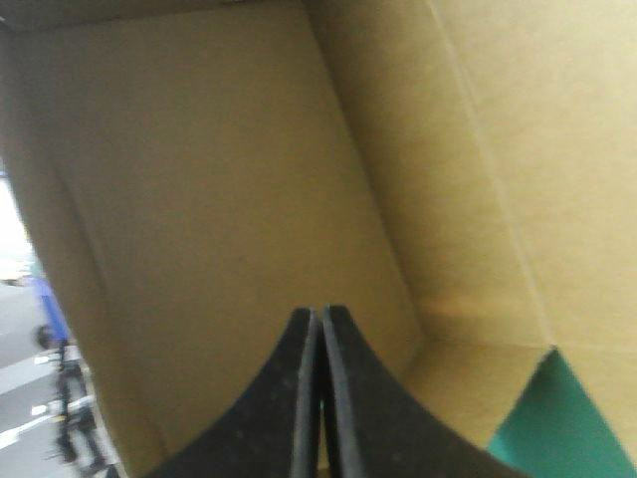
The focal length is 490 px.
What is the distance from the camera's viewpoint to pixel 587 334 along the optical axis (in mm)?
246

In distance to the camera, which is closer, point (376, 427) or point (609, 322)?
point (376, 427)

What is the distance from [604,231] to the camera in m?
0.222

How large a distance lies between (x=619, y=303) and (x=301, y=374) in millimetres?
199

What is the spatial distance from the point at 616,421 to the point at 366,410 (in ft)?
0.769

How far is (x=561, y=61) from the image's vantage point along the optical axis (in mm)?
215

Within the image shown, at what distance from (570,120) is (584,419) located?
15.9 cm

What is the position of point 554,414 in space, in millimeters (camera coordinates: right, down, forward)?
(135, 113, 280)

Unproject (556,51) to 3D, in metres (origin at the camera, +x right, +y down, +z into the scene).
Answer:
(0.105, -0.071, 0.216)

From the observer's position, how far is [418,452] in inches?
2.47

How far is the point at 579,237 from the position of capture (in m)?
0.233

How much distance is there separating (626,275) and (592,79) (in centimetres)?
8.7

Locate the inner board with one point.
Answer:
(220, 149)

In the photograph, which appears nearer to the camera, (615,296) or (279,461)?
(279,461)

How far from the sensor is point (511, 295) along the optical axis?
0.927ft

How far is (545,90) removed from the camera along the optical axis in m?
0.226

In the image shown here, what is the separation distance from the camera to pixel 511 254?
0.273 metres
